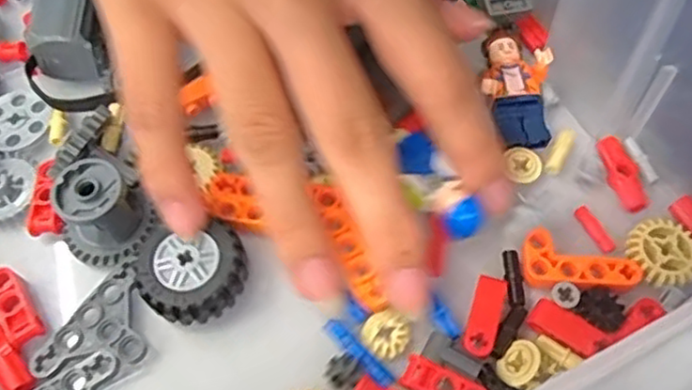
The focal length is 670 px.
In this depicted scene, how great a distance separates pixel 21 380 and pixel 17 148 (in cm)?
7.6

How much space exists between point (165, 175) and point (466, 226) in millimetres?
83

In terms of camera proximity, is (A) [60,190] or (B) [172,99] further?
(A) [60,190]

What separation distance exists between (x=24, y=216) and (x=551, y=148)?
166 mm

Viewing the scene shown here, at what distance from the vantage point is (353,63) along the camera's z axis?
164mm

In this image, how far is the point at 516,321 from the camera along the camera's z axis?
187 mm

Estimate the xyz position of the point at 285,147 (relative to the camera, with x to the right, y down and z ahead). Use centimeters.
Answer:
(-1.5, -1.2, 16.9)

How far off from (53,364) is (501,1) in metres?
0.18

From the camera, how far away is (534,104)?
21.5 centimetres

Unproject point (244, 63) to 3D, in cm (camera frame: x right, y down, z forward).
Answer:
(-2.5, -3.2, 16.4)

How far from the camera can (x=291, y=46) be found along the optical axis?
0.16m

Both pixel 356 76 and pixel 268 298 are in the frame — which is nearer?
pixel 356 76

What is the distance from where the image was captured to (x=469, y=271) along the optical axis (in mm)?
199

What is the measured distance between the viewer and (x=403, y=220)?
172 mm

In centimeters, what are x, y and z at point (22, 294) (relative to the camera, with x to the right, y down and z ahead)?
(-9.1, 2.8, 19.7)

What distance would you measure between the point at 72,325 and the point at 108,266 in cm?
1.9

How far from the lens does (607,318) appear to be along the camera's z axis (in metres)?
0.18

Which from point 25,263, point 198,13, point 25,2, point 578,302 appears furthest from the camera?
point 25,2

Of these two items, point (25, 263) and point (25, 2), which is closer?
point (25, 263)

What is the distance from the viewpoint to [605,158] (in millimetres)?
207

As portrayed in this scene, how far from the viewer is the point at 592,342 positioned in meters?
0.18

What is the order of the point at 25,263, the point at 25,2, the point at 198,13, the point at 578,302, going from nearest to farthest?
1. the point at 198,13
2. the point at 578,302
3. the point at 25,263
4. the point at 25,2
